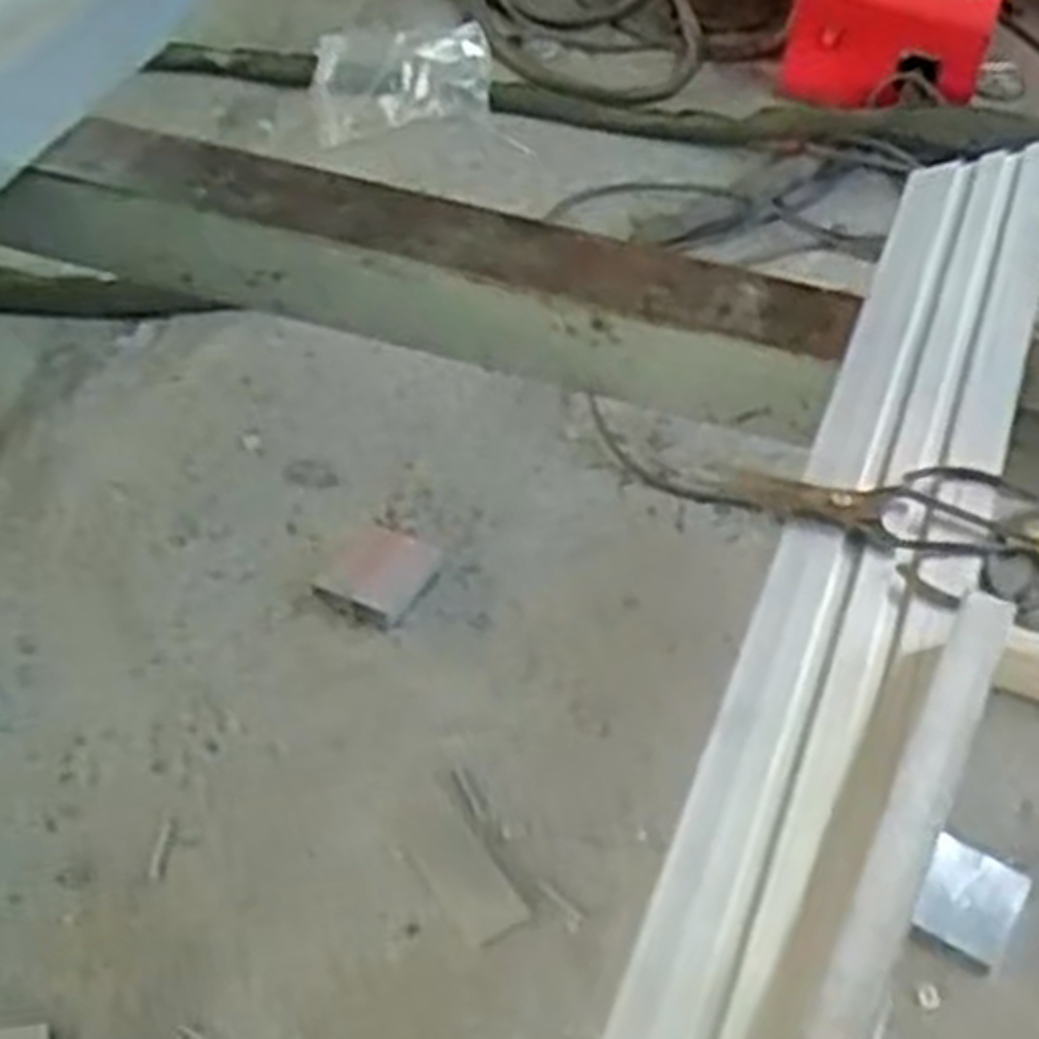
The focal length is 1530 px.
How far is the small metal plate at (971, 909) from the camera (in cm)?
118.2
